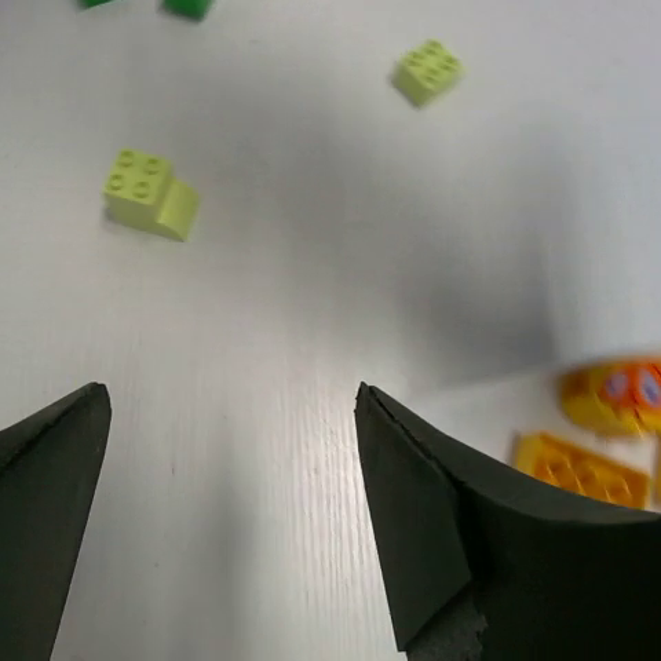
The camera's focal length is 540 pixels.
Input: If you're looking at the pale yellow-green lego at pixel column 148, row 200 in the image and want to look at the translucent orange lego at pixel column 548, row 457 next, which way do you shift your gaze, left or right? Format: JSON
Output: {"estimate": "right"}
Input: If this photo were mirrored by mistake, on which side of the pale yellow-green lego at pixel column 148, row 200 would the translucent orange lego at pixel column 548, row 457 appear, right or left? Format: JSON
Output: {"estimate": "left"}
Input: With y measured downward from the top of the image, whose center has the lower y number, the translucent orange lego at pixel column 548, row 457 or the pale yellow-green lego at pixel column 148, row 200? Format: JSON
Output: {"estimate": "the pale yellow-green lego"}
